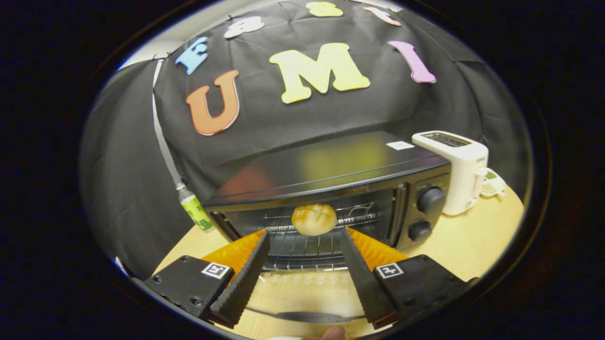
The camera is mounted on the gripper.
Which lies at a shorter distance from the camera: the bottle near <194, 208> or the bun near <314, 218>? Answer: When the bottle near <194, 208> and the bun near <314, 218> are compared by distance to the camera, the closer is the bun.
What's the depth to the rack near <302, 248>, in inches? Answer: The rack near <302, 248> has a depth from the camera of 9.8in.
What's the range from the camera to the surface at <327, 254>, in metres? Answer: Along the camera's viewing axis, the surface at <327, 254> is 0.223m out.
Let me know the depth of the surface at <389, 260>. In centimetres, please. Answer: Looking through the camera, the surface at <389, 260> is about 7.4cm away.
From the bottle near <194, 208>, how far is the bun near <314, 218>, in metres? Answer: The segment joining the bottle near <194, 208> and the bun near <314, 218> has a length of 0.385m.
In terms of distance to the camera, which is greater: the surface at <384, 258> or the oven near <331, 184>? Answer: Of the surface at <384, 258> and the oven near <331, 184>, the one with the larger depth is the oven near <331, 184>.
